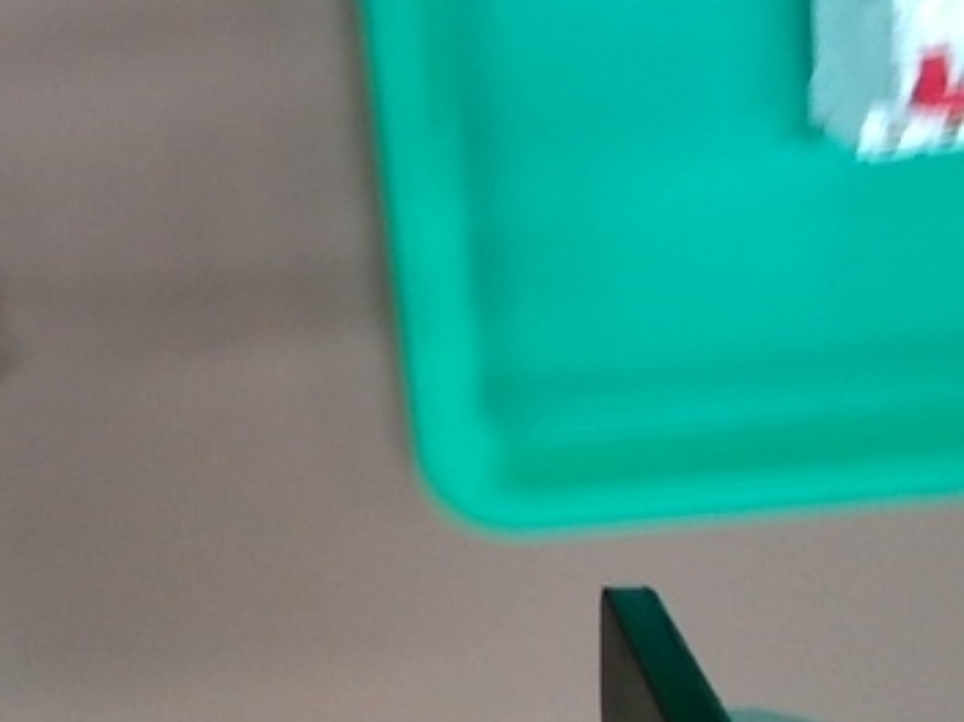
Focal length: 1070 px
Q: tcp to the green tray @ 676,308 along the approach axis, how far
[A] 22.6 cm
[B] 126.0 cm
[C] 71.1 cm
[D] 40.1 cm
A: A
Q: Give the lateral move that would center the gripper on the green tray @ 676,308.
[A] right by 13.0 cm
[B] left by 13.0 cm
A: A
